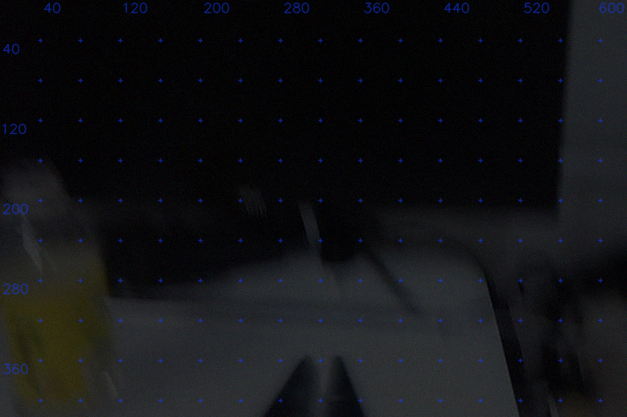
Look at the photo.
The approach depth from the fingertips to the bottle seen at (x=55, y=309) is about 20.4 centimeters.
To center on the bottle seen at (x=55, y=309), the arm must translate left.
